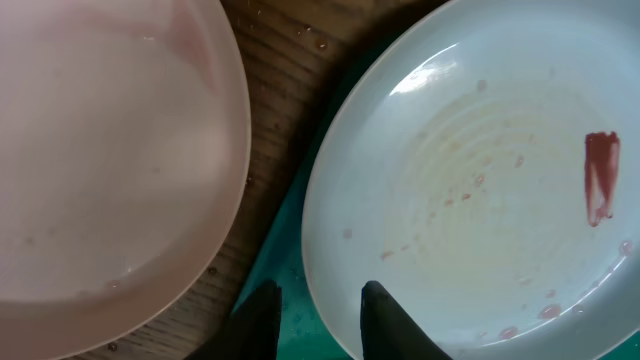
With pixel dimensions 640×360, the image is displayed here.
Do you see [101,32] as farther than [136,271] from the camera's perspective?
No

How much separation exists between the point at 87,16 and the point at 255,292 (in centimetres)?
12.4

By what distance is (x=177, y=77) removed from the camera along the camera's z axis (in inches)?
5.26

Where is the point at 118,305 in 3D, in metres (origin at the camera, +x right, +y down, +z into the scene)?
(-0.090, 0.055, 0.142)

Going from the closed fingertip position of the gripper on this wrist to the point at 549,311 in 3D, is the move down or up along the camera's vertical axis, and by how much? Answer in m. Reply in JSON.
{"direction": "down", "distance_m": 0.033}

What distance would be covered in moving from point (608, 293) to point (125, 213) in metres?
0.237

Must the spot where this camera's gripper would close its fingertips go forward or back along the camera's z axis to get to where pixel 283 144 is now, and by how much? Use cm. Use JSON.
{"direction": "forward", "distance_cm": 4.9}

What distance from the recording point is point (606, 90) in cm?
12.4

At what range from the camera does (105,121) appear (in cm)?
13.3

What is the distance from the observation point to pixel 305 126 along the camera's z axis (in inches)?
5.67

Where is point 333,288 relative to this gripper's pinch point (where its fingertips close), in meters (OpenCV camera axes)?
(0.006, 0.012, 0.043)

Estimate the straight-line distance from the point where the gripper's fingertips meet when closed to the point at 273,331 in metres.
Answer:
0.016

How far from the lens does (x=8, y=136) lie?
0.128 metres

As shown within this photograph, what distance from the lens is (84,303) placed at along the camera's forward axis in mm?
145

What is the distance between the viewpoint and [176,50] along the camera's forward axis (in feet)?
0.431

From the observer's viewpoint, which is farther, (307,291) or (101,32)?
(307,291)

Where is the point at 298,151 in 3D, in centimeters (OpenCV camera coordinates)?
(-1.0, -1.3, 14.6)

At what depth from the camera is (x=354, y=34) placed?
138 mm

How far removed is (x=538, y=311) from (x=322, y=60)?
163 mm

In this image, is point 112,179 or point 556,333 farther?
point 556,333

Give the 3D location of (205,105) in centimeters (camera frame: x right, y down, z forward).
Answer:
(-4.9, -3.2, 13.7)

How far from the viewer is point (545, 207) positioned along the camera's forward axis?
14.1 cm

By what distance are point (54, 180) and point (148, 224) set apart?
4.1cm

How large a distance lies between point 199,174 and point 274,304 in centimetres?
7.9

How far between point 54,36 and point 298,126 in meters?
0.100
